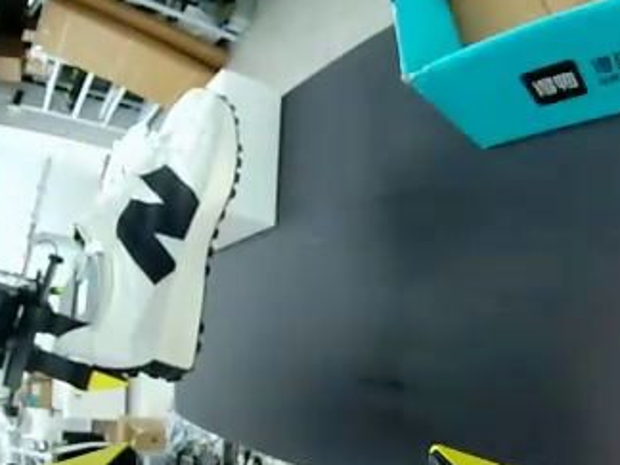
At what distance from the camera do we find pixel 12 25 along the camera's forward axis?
3.592m

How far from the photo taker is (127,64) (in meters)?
3.274

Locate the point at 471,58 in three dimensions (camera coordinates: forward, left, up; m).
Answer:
(0.310, -0.139, 0.156)

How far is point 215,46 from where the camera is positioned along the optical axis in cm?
362.8

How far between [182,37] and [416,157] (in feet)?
11.097

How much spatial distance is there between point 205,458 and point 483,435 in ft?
6.670

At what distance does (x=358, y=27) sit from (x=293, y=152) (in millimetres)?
1706

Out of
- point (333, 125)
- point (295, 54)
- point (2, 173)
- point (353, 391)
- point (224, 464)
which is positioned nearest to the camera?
point (353, 391)

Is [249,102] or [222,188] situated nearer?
[222,188]

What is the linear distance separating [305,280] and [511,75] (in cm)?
43.5

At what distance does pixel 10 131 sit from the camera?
417.7 centimetres

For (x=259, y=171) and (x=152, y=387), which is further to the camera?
(x=152, y=387)

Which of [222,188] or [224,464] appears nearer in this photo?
[222,188]

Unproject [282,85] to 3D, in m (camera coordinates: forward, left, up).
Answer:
(2.542, 0.168, 0.975)

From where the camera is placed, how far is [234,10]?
322.2 cm

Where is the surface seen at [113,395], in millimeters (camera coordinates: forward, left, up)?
(3441, 1951, -1550)

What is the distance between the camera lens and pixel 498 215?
16.28 inches

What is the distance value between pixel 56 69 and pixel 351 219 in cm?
464.0

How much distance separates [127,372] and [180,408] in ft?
2.138

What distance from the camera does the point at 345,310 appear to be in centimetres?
55.3

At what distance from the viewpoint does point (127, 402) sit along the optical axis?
3.486m

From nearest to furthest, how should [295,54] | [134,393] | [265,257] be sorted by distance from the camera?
[265,257] → [295,54] → [134,393]

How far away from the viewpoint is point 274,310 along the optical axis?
0.677 meters
